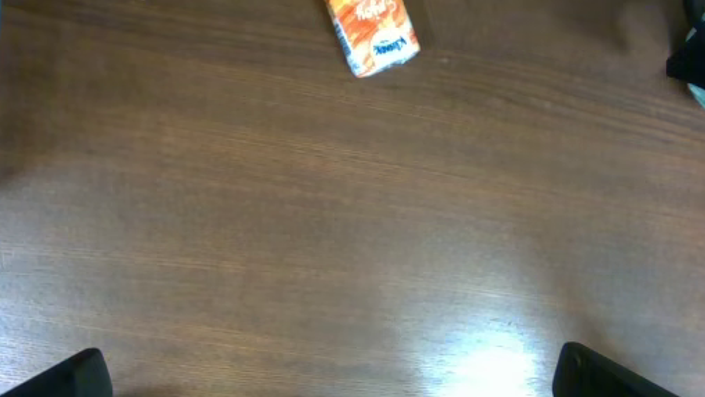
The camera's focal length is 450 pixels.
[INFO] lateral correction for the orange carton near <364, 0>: Right.
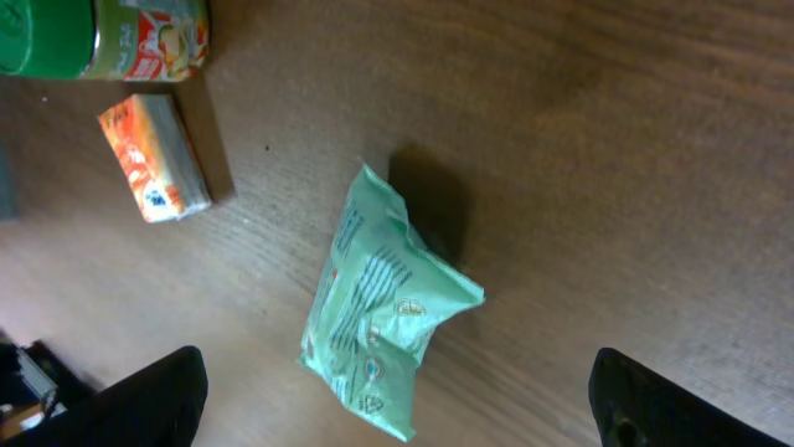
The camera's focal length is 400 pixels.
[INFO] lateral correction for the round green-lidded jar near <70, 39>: Left.
